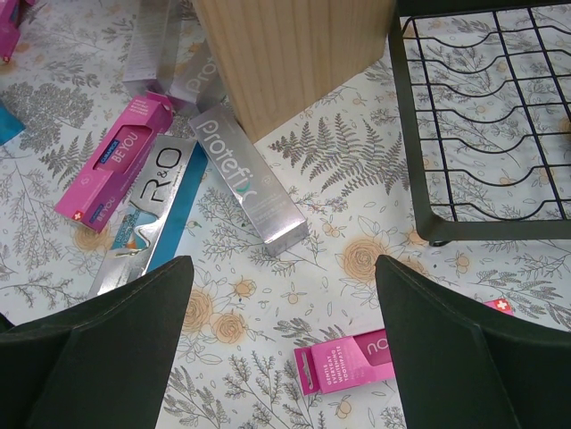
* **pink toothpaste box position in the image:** 343,362
